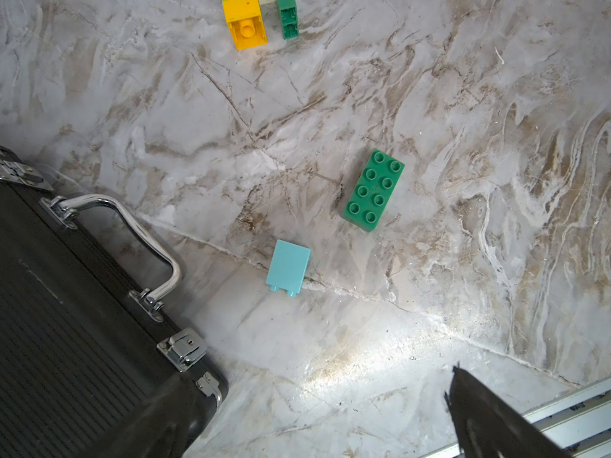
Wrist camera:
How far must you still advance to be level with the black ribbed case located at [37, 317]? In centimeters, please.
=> roughly 7.2cm
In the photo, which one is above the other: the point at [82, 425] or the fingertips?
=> the fingertips
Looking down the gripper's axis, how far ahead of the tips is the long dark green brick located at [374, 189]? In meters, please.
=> roughly 0.161m
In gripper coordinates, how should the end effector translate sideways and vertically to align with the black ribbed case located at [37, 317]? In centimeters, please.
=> 19.3cm to the left / 3.6cm down
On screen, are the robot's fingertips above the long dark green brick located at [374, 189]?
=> no
